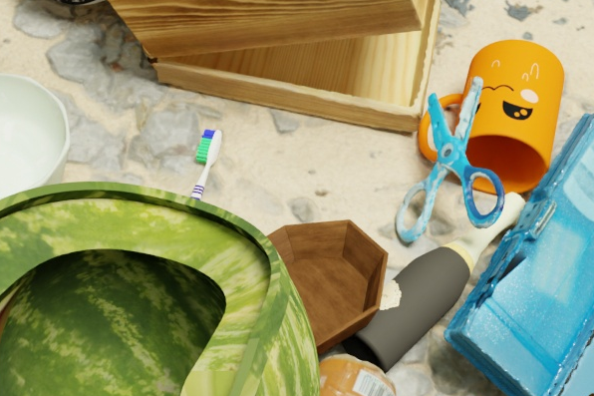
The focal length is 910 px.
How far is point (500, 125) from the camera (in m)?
0.700
